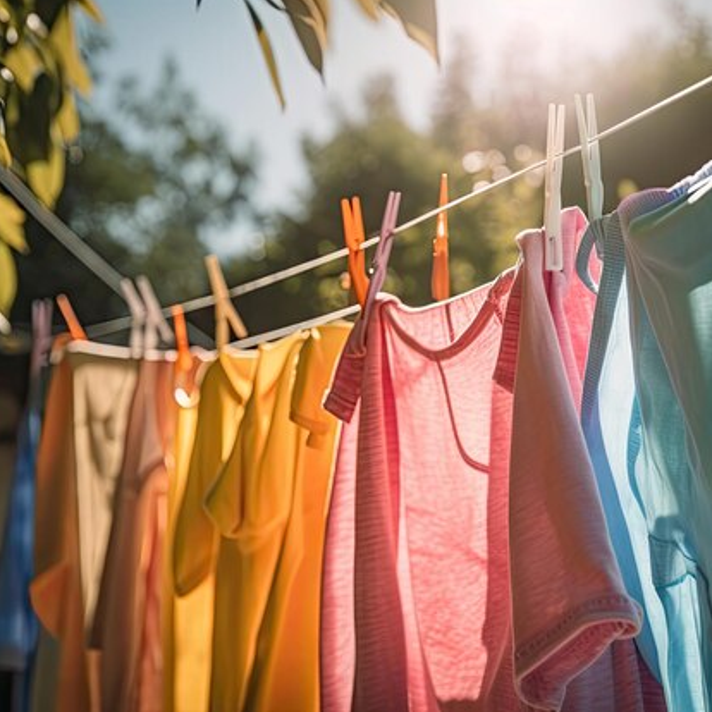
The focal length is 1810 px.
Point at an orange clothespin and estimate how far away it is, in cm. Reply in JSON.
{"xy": [441, 246], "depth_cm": 101.5}
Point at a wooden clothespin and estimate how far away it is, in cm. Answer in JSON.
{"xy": [554, 188], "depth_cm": 91.1}
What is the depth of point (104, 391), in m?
1.256
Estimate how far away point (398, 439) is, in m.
1.017
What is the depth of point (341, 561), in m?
1.029
